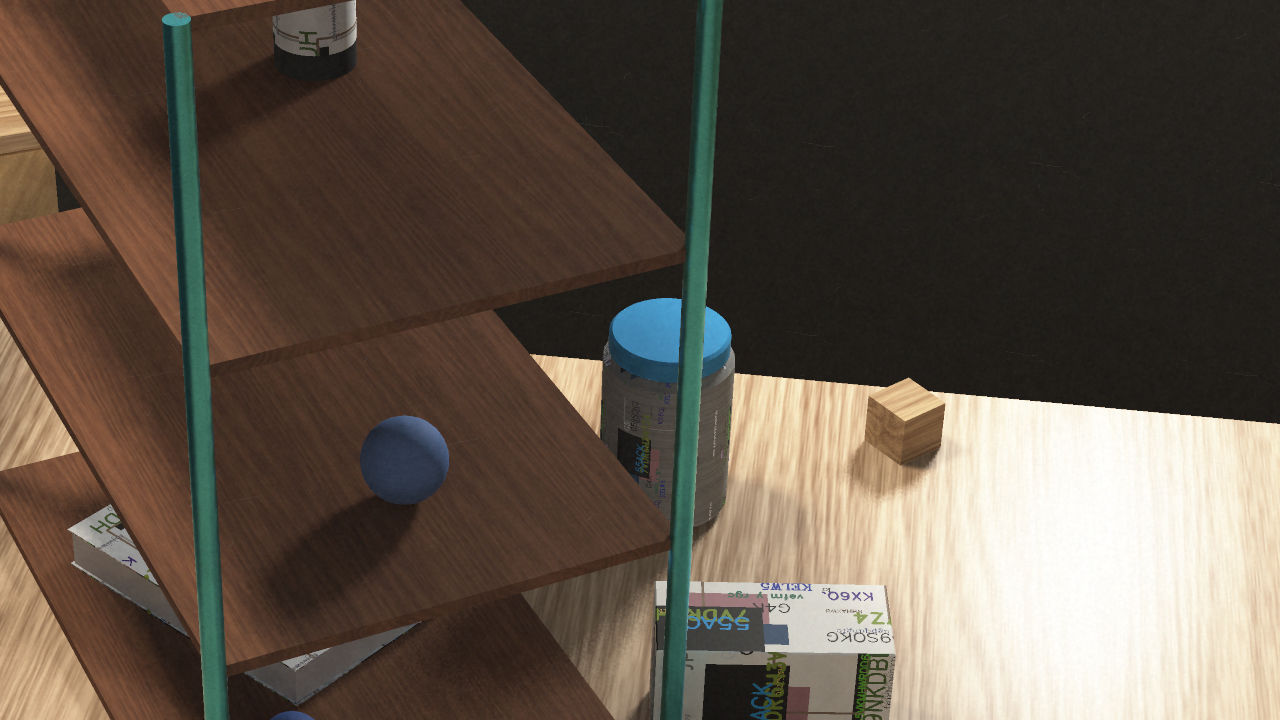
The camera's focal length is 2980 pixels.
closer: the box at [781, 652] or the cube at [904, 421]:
the box
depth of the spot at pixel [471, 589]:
152 cm
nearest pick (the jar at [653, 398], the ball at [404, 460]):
the ball
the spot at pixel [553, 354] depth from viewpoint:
245 cm
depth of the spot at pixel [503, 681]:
173 cm
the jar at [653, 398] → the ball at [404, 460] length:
29 cm
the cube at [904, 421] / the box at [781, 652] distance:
31 cm
